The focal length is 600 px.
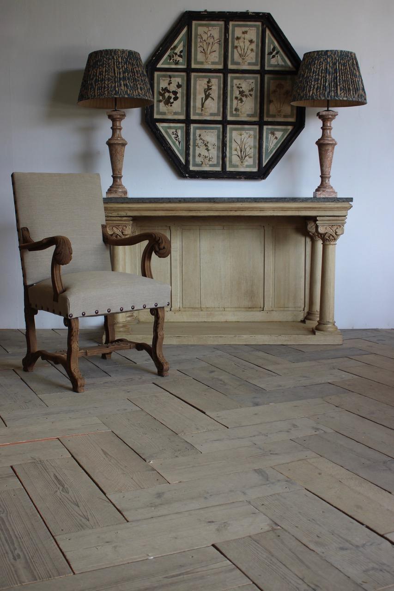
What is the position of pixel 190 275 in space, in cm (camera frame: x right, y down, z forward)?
(-5, -13, 395)

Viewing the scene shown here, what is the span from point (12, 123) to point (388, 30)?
2.50 m

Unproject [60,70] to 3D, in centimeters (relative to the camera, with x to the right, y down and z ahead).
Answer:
(-87, -143, 379)

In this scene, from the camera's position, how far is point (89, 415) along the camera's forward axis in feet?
7.65

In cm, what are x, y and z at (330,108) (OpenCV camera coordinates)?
(87, -122, 388)

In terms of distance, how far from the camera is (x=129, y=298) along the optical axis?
2.75 m

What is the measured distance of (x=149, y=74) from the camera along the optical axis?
12.3ft

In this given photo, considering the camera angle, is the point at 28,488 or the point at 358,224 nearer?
the point at 28,488

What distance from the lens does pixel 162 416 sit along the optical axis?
2326 millimetres

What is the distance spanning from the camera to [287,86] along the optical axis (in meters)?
3.81

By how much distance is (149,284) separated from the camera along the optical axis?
283cm

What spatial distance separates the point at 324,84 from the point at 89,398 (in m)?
2.18

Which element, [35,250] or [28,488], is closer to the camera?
[28,488]

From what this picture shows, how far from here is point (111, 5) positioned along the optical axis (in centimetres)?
375

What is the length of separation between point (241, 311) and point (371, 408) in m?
1.64

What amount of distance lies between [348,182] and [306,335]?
1114mm

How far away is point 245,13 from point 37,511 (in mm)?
3268

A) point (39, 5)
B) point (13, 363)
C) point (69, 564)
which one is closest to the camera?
point (69, 564)

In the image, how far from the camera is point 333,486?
1.73 m

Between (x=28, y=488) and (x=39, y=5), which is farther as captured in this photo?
(x=39, y=5)

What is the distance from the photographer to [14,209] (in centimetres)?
394

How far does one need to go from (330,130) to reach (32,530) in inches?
115

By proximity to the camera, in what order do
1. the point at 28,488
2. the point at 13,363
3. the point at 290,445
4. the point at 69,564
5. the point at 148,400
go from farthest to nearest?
1. the point at 13,363
2. the point at 148,400
3. the point at 290,445
4. the point at 28,488
5. the point at 69,564
